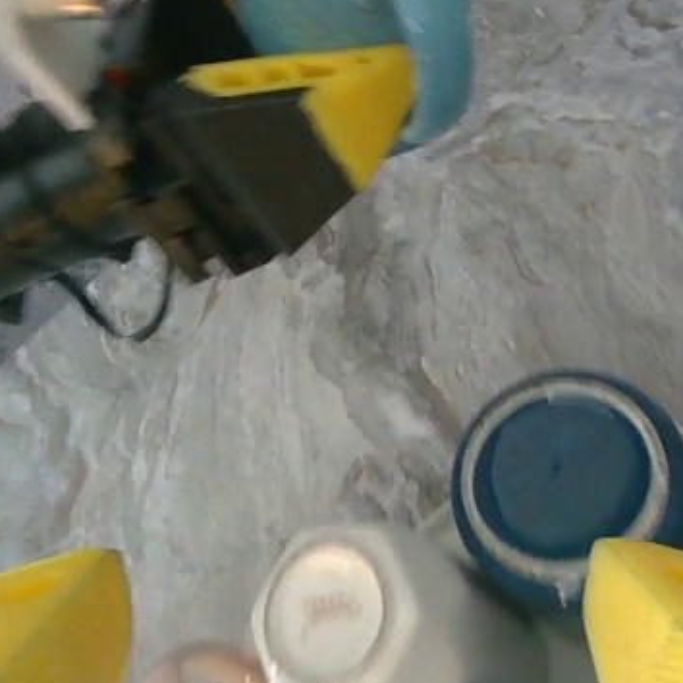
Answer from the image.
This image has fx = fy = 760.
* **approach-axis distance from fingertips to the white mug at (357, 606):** 10.5 cm
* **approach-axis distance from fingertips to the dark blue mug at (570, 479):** 13.4 cm
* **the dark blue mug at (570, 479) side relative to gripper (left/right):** Right
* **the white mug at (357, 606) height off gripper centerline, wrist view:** Down 11.9 cm
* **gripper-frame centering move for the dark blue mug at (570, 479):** Right 7.4 cm and down 9.3 cm
